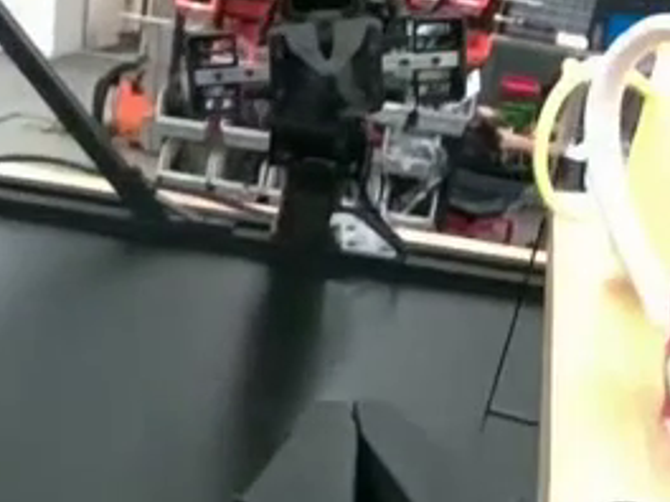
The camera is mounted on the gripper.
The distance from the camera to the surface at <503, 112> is 2.84 m.
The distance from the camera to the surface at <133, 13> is 4.90 m.
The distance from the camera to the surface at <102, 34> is 4.87 m.
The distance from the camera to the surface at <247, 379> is 0.52 m.
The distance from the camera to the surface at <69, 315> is 0.56 m.
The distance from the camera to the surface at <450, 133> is 2.54 m.
